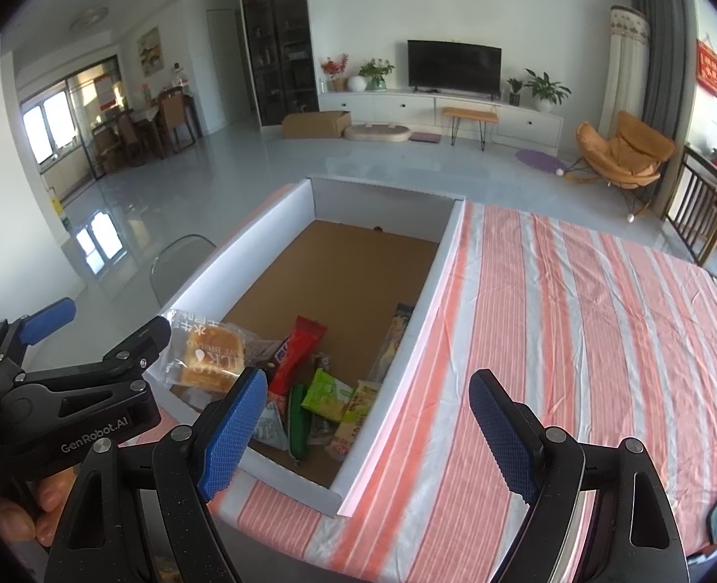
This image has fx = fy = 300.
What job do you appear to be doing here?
I seem to be moving packaged snacks into or out of an open box on a table.
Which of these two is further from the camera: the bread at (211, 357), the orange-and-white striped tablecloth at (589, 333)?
The orange-and-white striped tablecloth
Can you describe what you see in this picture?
An open white-sided box holding assorted packaged snacks sits on a striped tablecloth between black grippers with blue pads, with a living room with a TV and a tan chair in the background.
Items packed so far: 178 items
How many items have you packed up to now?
I have packed 178 items so far.
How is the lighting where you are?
The room is lit with soft daylight, with bright windows reflected on the shiny floor.
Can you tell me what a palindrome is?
A palindrome is a word or phrase that reads the same forwards and backwards, such as 'level'.
